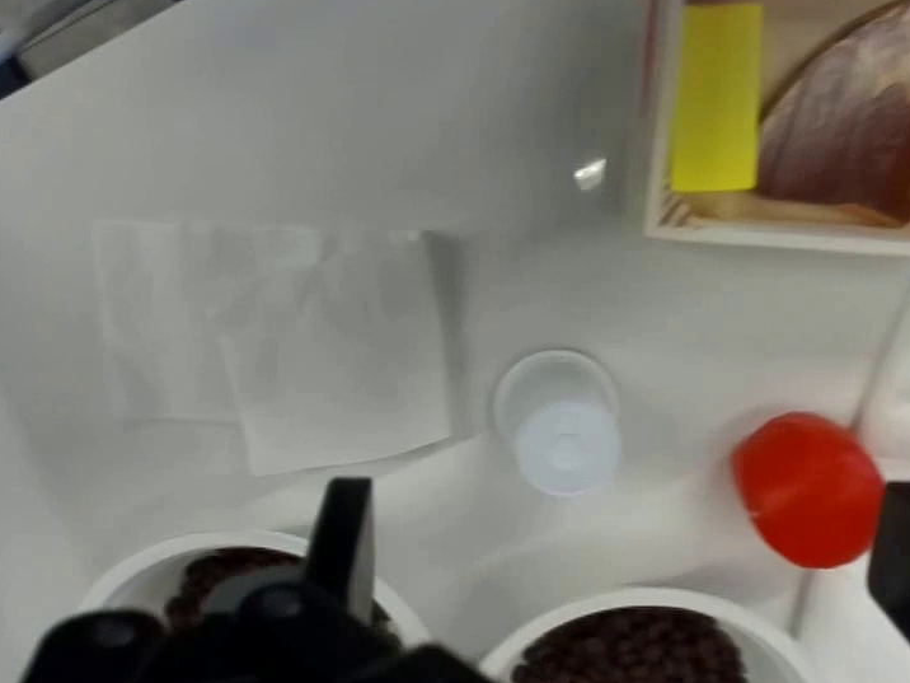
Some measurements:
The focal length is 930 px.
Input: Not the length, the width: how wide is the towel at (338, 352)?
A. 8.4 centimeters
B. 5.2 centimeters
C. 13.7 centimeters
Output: C
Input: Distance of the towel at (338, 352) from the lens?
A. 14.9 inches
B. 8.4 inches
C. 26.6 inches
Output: A
